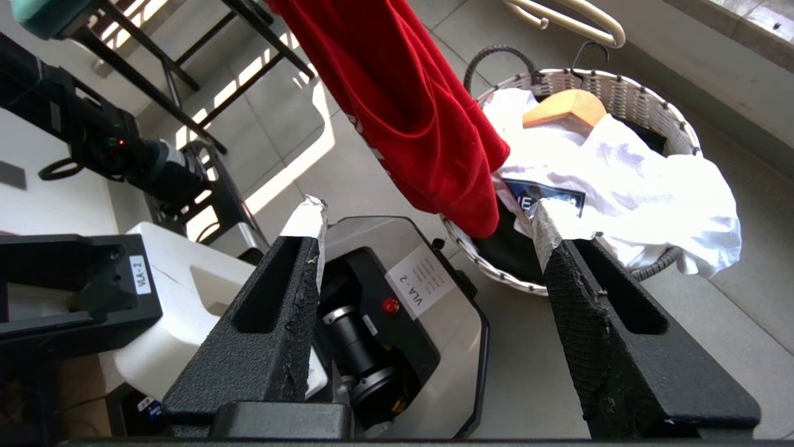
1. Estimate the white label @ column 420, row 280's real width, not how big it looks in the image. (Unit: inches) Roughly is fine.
About 4 in, judging by the image.
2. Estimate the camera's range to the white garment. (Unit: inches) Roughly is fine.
It's about 20 in away.
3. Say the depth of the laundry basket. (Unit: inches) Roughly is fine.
I'd say 24 in.
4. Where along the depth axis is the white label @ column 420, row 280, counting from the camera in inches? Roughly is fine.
Maybe 29 in.
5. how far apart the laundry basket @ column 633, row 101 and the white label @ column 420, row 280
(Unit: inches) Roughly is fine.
Around 17 in.
